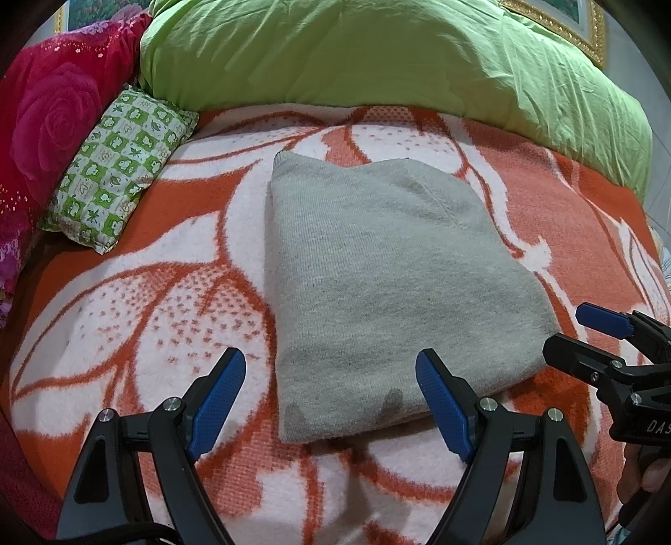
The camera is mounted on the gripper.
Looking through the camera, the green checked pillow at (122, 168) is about 29.7 centimetres away.
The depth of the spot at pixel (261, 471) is 14.0 centimetres.
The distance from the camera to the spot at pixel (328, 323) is 15.8 centimetres.
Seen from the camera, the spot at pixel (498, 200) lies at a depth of 32.6 centimetres.
